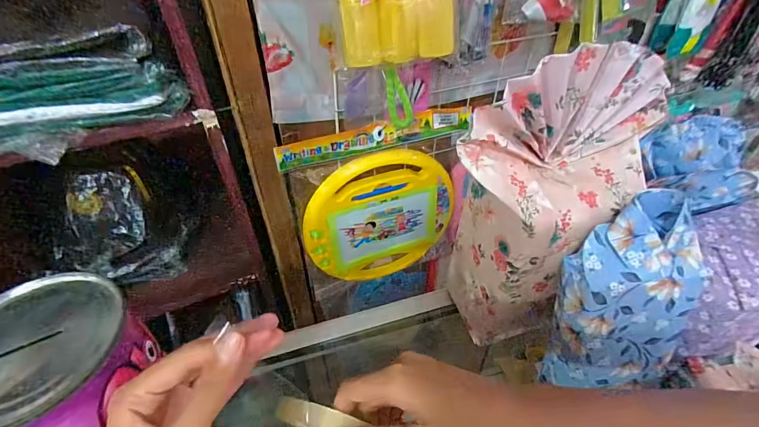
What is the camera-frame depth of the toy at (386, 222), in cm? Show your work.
Edge pixels: (303, 215), (451, 215)
Physical span across the line of sight: about 27.1 cm
Span in pixels = 451 - 303 = 148 px
Focal length: about 380 px
Depth = focal length * physical span / span in pixels = 380 * 27.1 / 148 = 69.6 cm
